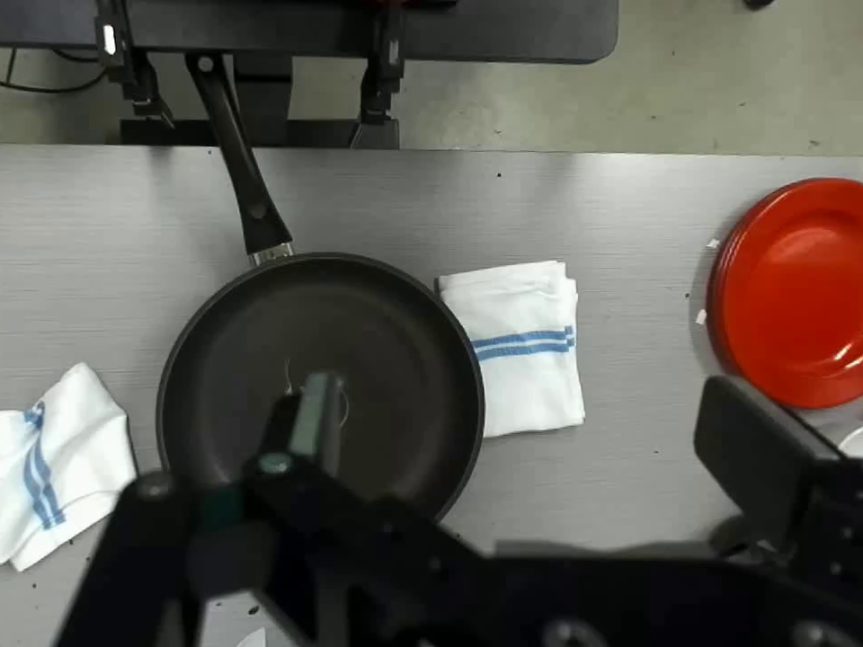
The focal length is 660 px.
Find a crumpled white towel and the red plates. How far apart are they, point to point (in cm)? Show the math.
Crumpled white towel: at (75, 448), depth ≈ 62.7 cm
Red plates: at (822, 287), depth ≈ 74.2 cm
Gap across the image ≈ 80.1 cm
Depth gap = 74.2 - 62.7 = 11.5 cm
Distance = sqrt(gap across the image^2 + depth gap^2) = sqrt(80.1^2 + 11.5^2) = 80.9 cm
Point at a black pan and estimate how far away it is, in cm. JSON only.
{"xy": [333, 333], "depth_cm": 66.7}
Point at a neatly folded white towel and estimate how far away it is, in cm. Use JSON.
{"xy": [521, 377], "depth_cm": 69.4}
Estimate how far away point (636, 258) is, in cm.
72.1
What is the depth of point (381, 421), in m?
0.682
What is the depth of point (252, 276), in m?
0.617
